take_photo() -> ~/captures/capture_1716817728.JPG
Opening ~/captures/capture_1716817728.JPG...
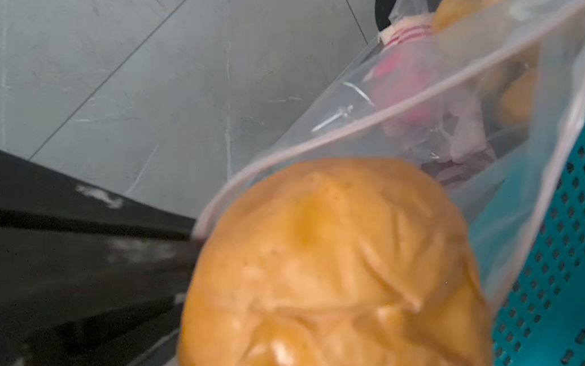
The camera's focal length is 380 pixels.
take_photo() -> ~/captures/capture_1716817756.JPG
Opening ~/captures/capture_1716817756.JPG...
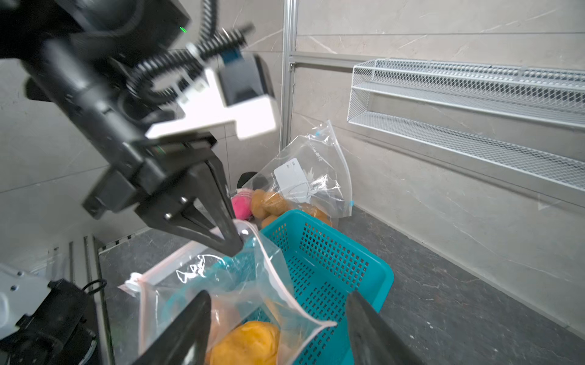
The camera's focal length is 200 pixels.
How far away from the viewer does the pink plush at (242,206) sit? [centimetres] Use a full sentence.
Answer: The distance between the lens and the pink plush at (242,206) is 61.1 cm.
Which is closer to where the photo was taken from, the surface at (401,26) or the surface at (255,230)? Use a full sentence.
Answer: Comparing the surface at (401,26) with the surface at (255,230), the nearer to the camera is the surface at (255,230).
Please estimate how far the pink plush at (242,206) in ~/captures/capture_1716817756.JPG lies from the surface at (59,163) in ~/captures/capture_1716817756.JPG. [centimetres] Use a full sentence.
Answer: The estimated distance from the surface at (59,163) in ~/captures/capture_1716817756.JPG to the pink plush at (242,206) in ~/captures/capture_1716817756.JPG is 43.9 cm.
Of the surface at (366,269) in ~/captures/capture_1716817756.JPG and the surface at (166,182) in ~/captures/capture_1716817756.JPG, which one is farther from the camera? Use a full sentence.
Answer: Given the surface at (166,182) in ~/captures/capture_1716817756.JPG and the surface at (366,269) in ~/captures/capture_1716817756.JPG, the farther one from the lens is the surface at (366,269) in ~/captures/capture_1716817756.JPG.
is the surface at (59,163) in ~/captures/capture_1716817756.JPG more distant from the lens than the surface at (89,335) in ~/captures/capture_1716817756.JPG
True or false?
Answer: True
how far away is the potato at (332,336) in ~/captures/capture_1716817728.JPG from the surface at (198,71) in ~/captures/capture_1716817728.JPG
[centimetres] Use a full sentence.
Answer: The actual distance between the surface at (198,71) in ~/captures/capture_1716817728.JPG and the potato at (332,336) in ~/captures/capture_1716817728.JPG is close to 46.0 cm.
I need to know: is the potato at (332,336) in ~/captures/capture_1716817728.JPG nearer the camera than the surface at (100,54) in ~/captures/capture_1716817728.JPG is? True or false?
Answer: True
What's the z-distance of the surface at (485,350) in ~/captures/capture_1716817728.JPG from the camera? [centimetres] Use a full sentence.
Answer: The z-distance from the camera to the surface at (485,350) in ~/captures/capture_1716817728.JPG is 6.3 cm.
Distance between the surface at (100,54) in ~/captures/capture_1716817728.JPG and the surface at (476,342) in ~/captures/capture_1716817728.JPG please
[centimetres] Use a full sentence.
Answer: The Euclidean distance from the surface at (100,54) in ~/captures/capture_1716817728.JPG to the surface at (476,342) in ~/captures/capture_1716817728.JPG measures 45.5 cm.
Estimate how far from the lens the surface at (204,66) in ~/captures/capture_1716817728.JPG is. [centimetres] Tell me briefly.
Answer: The depth of the surface at (204,66) in ~/captures/capture_1716817728.JPG is 47.3 cm.
